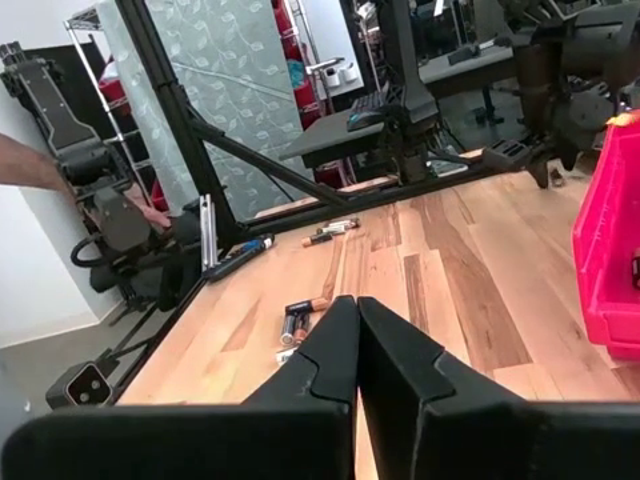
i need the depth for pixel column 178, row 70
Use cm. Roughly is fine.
Roughly 226 cm.
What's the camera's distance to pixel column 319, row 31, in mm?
Its depth is about 2744 mm.
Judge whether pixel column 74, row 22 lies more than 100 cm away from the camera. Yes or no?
Yes
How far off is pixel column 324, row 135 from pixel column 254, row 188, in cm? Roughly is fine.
Looks like 123 cm.
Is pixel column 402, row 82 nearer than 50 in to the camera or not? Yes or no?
Yes
